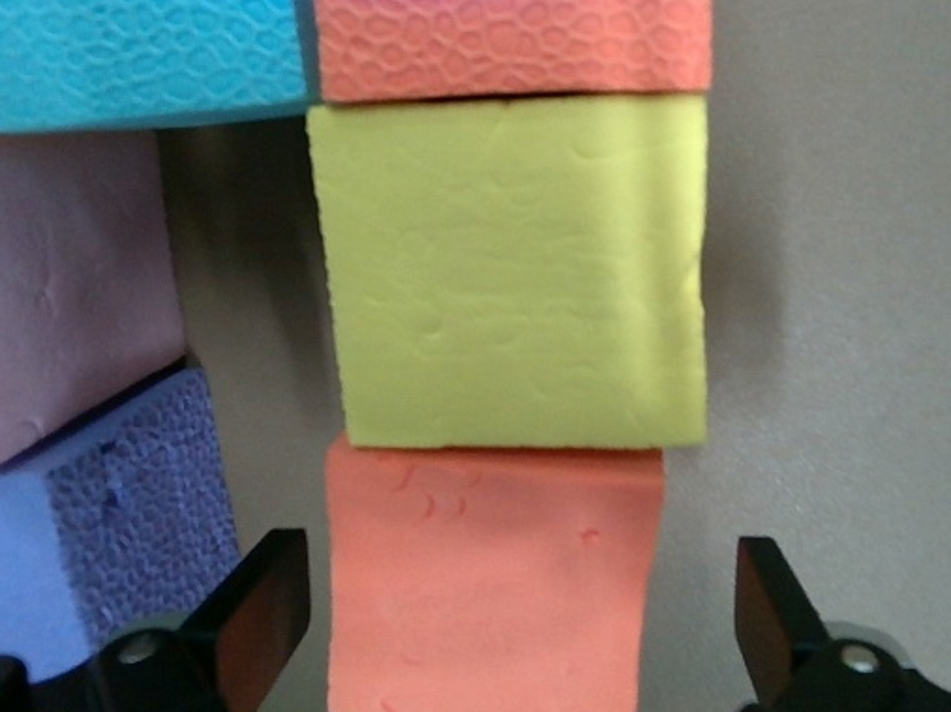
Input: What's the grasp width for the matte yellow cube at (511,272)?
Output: ~5.9 cm
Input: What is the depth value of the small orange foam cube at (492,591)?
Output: ~13.1 cm
